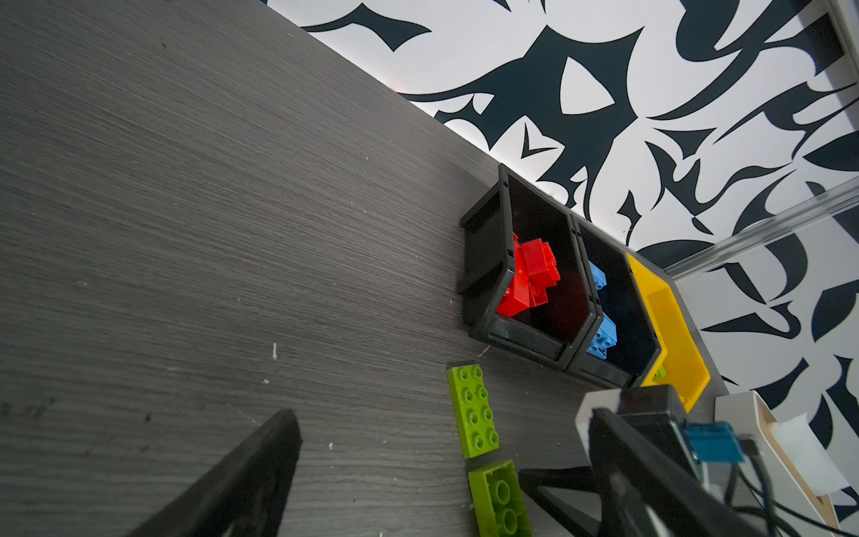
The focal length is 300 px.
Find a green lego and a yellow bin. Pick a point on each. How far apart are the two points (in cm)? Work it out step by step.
Green lego: pixel (478, 437), depth: about 23.8 cm
Yellow bin: pixel (678, 368), depth: about 42.6 cm
Gap in the image plane: about 30.8 cm
Depth gap = 42.6 - 23.8 = 18.8 cm
Total distance = sqrt(gap in the image plane^2 + depth gap^2) = sqrt(30.8^2 + 18.8^2) = 36.1 cm
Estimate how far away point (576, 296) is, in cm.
31.8
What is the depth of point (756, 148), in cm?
57.0
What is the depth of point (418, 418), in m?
0.231
